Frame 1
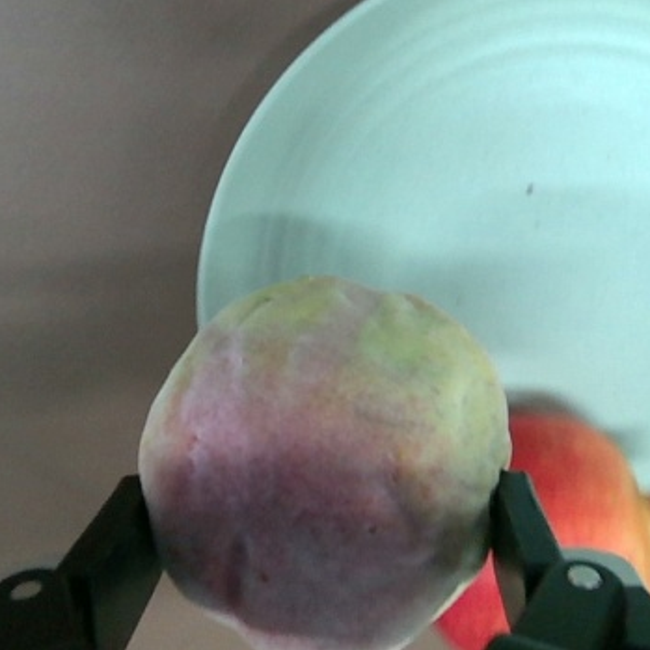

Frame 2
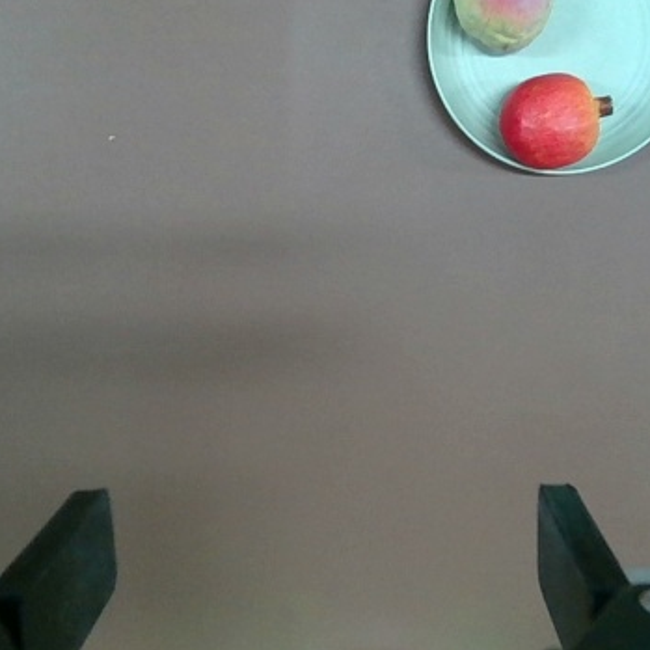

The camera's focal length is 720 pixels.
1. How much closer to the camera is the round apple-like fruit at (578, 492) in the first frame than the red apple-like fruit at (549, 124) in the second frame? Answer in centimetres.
34.3 cm
